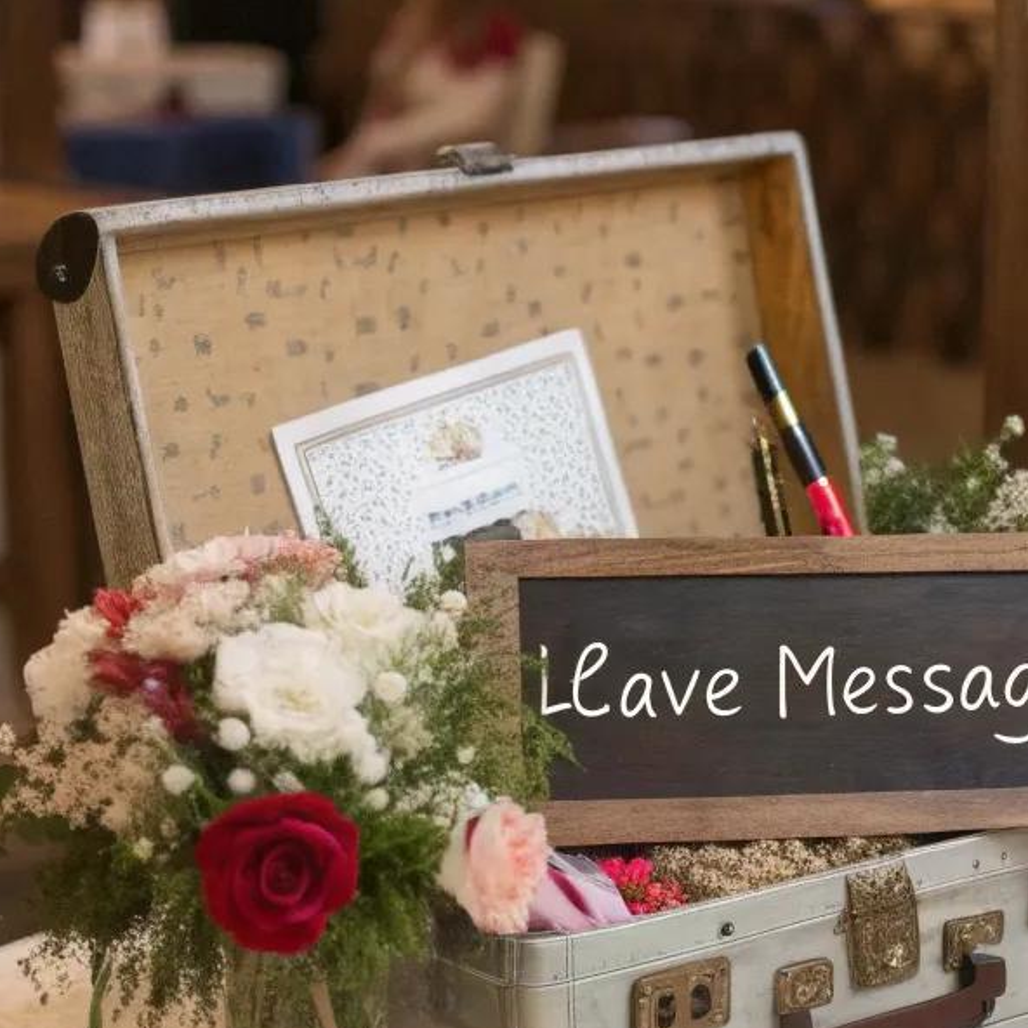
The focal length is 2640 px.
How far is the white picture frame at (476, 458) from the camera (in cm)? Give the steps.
Edge pixels: (298, 519), (610, 430)
Physical size across the view ≈ 20.5 cm
Apparent size = √((610 - 298)² + (519 - 430)²) = 324 px
Distance from the camera = focal length × physical size / apparent size = 2640 × 20.5 / 324 = 167.0 cm
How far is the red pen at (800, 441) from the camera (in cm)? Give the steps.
Edge pixels: (754, 344), (843, 539)
Physical size across the view ≈ 13.1 cm
Apparent size = √((843 - 754)² + (539 - 344)²) = 214 px
Distance from the camera = focal length × physical size / apparent size = 2640 × 13.1 / 214 = 161.6 cm
